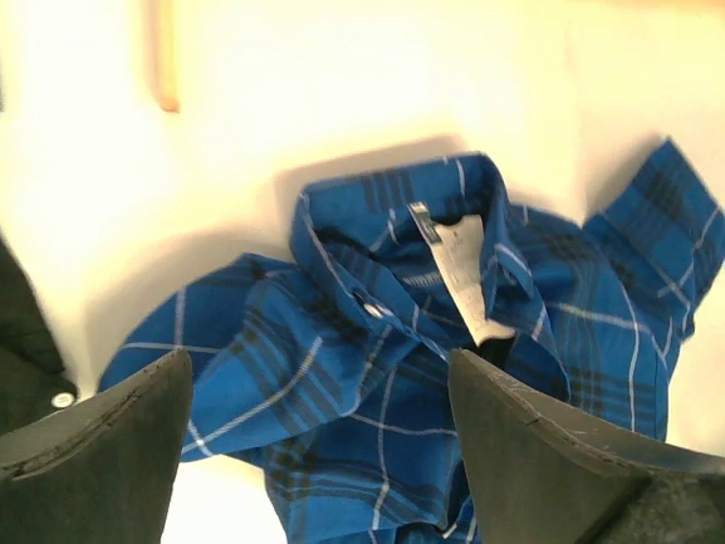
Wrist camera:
<question>Teleop check — nudging the hand 60 millimeters forward, would it still be short of the shirt at (321, 352)? Return a boolean.</question>
<answer>true</answer>
